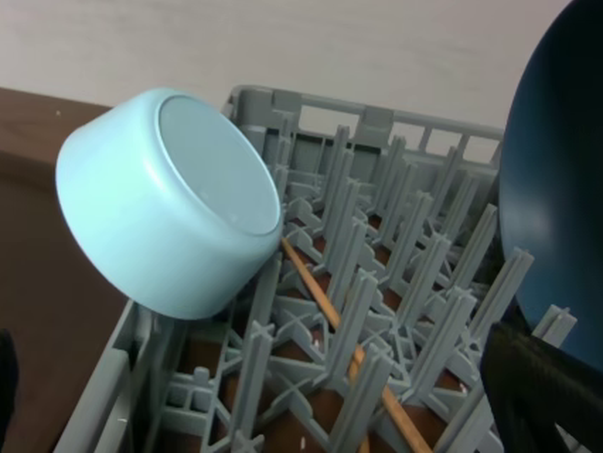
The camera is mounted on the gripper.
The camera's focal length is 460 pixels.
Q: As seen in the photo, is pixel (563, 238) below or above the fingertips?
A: Above.
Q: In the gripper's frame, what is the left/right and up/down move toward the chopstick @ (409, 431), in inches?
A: 3.2 inches right, then 5.3 inches down.
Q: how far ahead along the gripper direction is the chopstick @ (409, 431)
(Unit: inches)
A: 3.6 inches.
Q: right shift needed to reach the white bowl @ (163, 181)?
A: No.
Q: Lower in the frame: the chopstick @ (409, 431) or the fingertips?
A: The chopstick @ (409, 431).
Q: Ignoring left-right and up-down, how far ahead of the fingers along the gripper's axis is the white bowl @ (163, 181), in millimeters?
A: 95 millimeters.
